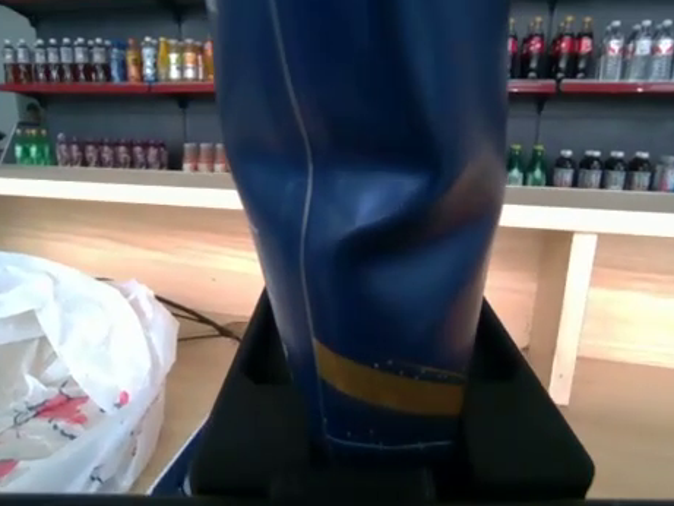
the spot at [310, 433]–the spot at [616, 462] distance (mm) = 367
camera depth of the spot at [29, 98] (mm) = 1768
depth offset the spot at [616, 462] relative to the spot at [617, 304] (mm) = -124
